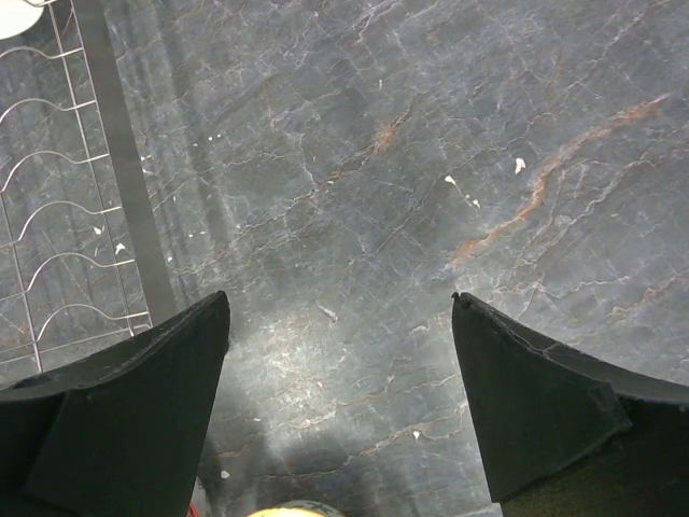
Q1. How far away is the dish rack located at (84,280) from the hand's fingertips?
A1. It measures 295 millimeters.

